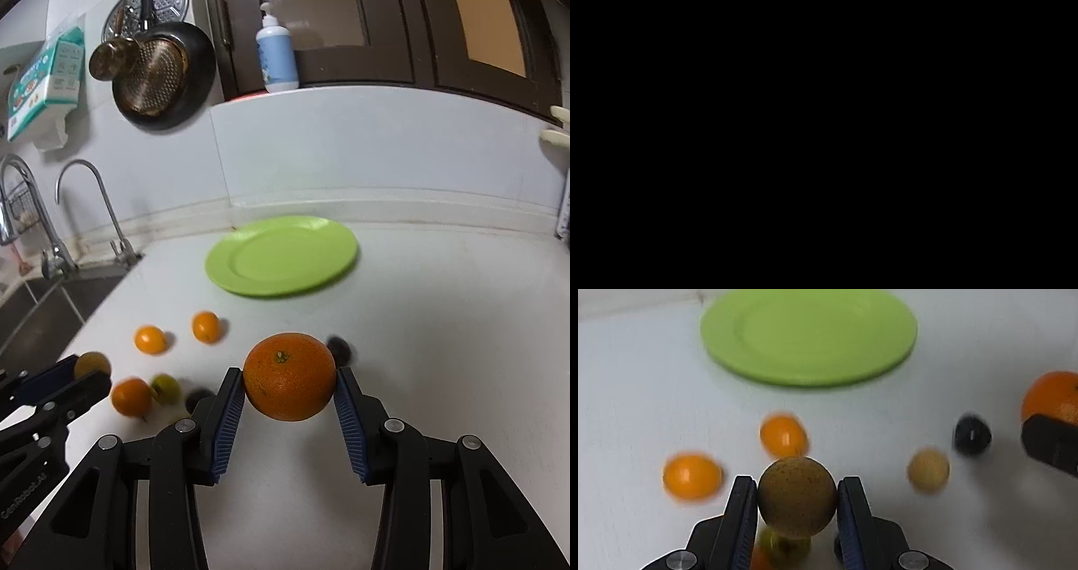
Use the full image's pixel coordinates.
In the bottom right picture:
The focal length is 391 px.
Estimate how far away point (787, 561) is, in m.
0.192
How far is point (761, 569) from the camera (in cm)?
17.9
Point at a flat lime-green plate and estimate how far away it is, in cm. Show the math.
Pixel: (808, 329)
Edges: (700, 331), (918, 331)
Apparent span = 918 - 700 = 218 px
Actual span ≈ 21.6 cm
Depth = focal length × actual span / apparent span = 391 × 21.6 / 218 = 38.7 cm
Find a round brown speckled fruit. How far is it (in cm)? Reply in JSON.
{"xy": [798, 495], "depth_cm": 10.9}
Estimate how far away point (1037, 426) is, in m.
0.138
